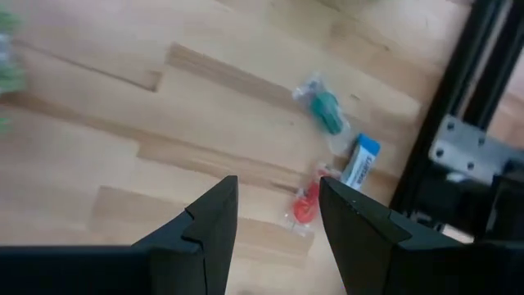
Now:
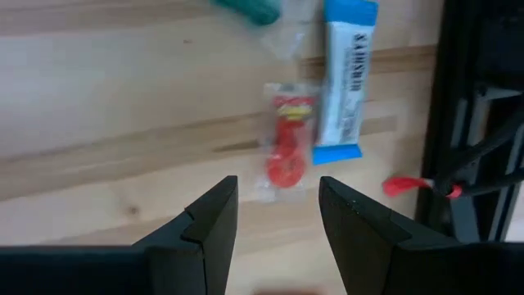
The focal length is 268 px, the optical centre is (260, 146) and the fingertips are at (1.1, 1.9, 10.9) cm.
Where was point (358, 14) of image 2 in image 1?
[371, 148]
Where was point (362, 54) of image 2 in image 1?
[367, 167]
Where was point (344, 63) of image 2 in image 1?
[359, 167]
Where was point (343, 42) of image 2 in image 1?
[362, 157]
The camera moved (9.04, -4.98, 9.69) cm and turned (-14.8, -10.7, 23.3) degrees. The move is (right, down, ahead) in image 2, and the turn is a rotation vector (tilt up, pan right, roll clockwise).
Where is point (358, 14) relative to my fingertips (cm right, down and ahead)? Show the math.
Same point in image 1: (371, 148)
Lens distortion: small
Without the rotation = (371, 148) rotated by (14.8, 10.7, -23.3) degrees = (418, 12)
Shift in x = 418 - 358 = 60 px
Pixels from centre = 418 - 260 = 158 px
Depth = (focal length * move right - pixels from centre * move ahead) / shift = (268 * 9.04 - 158 * 9.69) / 60 = (2422.72 - 1531.02) / 60 = 891.7 / 60 = 14.9 cm
Right of the camera = (x - centre x) * depth / focal length = (358 - 260) * 14.9 / 268 = 5.4 cm
Down from the camera = (y - centre y) * depth / focal length = (14 - 146) * 14.9 / 268 = -7.3 cm
From the fingertips = (right, down, depth) - fingertips = (5.4, -7.3, 14.9) - (1.1, 1.9, 10.9) = (4.3, -9.2, 4.0) cm
Between the fingers? no
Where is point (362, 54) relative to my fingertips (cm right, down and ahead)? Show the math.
Same point in image 1: (367, 167)
Lens distortion: small
Without the rotation = (367, 167) rotated by (14.8, 10.7, -23.3) degrees = (419, 36)
Shift in x = 419 - 362 = 57 px
Pixels from centre = 419 - 260 = 159 px
Depth = (focal length * move right - pixels from centre * move ahead) / shift = (268 * 9.04 - 159 * 9.69) / 57 = (2422.72 - 1540.71) / 57 = 882.01 / 57 = 15.5 cm
Right of the camera = (x - centre x) * depth / focal length = (362 - 260) * 15.5 / 268 = 5.9 cm
Down from the camera = (y - centre y) * depth / focal length = (54 - 146) * 15.5 / 268 = -5.3 cm
From the fingertips = (right, down, depth) - fingertips = (5.9, -5.3, 15.5) - (1.1, 1.9, 10.9) = (4.8, -7.2, 4.6) cm
Between the fingers? no
